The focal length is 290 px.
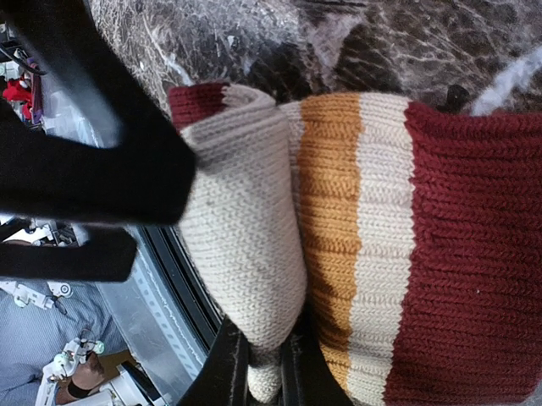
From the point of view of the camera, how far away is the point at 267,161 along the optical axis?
6.0cm

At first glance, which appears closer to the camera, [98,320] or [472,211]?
[472,211]

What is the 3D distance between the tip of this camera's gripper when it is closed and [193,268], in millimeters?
82

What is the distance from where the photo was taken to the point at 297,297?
6.7 cm

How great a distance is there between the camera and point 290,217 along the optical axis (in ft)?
0.213

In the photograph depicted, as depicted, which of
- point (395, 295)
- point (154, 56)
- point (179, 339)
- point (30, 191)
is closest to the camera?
point (30, 191)

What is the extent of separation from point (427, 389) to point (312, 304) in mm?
37

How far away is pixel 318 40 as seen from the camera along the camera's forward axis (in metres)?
0.064

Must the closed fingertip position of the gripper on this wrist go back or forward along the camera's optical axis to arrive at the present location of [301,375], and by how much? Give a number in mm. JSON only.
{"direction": "back", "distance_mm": 28}

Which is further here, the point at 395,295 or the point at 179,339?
the point at 179,339

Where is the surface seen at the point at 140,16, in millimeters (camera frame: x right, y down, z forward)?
(-62, -95, 118)

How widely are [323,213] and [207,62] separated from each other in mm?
69

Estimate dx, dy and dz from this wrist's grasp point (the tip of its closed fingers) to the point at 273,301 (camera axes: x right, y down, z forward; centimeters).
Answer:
(0.1, -0.8, -1.7)

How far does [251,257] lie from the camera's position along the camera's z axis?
6.1 cm

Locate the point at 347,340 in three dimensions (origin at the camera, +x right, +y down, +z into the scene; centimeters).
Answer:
(2.1, 3.3, 6.3)

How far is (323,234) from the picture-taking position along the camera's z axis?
6.5cm

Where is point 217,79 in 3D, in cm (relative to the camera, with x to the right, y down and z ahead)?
(-1.6, -4.3, 9.4)

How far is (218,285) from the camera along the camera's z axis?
0.212ft

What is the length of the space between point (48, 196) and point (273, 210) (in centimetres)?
4.3

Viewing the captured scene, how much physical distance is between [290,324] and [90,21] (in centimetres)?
7.9

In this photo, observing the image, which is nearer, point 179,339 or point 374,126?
point 374,126

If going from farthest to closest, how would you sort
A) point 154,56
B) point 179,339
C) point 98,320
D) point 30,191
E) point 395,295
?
point 98,320 → point 179,339 → point 154,56 → point 395,295 → point 30,191

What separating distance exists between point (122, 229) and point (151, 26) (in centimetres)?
9.8

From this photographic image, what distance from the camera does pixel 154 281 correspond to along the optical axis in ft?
0.649

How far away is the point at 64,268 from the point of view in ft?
0.215

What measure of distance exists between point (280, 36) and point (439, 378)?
0.307 ft

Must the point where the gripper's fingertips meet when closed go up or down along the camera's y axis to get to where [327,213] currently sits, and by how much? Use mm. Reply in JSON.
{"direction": "up", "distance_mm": 28}
